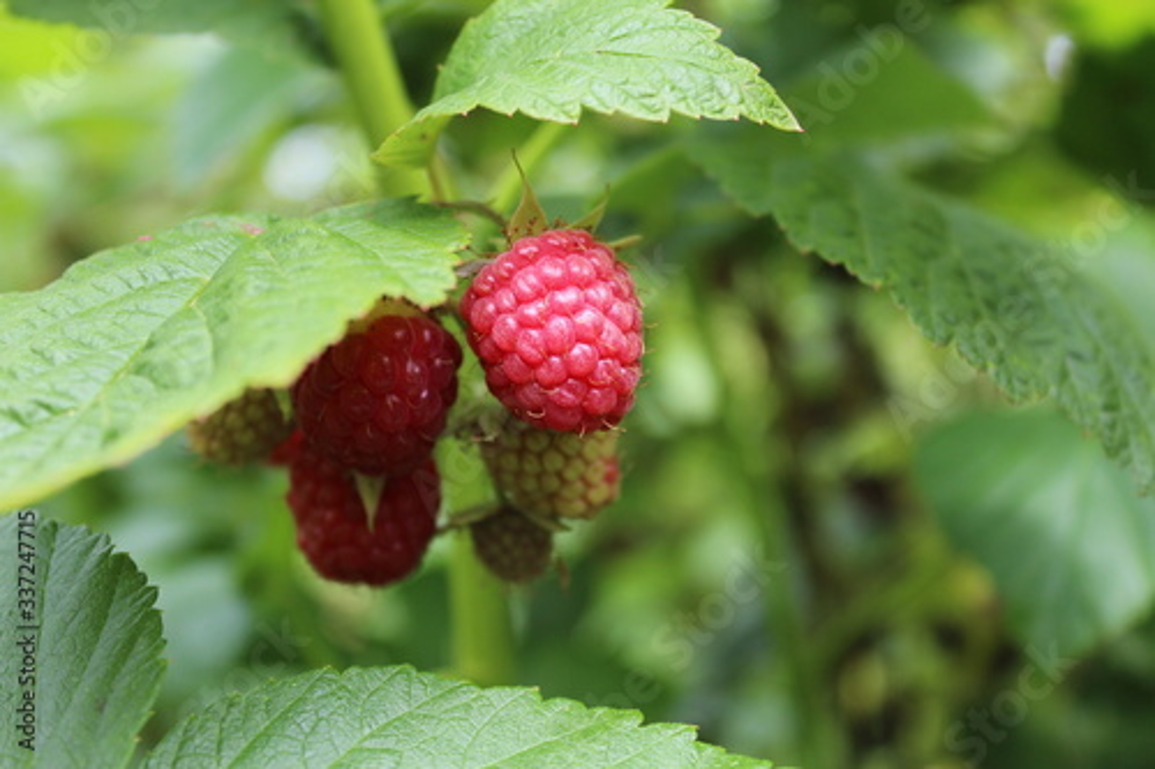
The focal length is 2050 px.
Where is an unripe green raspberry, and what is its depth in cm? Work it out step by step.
Location: (553, 469)
Opposite edges: (481, 453), (617, 481)
Size in the image = √((617 − 481)² + (481 − 453)²) = 139 px
Actual size ≈ 1.6 cm
Depth = focal length × actual size / size in the image = 2050 × 1.6 / 139 = 23.6 cm
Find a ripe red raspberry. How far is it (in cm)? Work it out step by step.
Location: (557, 331)
Opposite edges: (527, 239), (590, 430)
Size in the image = √((590 − 527)² + (430 − 239)²) = 201 px
Actual size ≈ 2.1 cm
Depth = focal length × actual size / size in the image = 2050 × 2.1 / 201 = 21.4 cm
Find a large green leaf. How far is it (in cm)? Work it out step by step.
Location: (423, 728)
Opposite edges: (169, 733), (765, 765)
Size in the image = √((765 − 169)² + (765 − 733)²) = 597 px
Actual size ≈ 6.0 cm
Depth = focal length × actual size / size in the image = 2050 × 6.0 / 597 = 20.6 cm
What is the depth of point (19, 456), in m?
0.180
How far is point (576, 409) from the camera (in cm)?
20.9
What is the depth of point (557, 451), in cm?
22.5
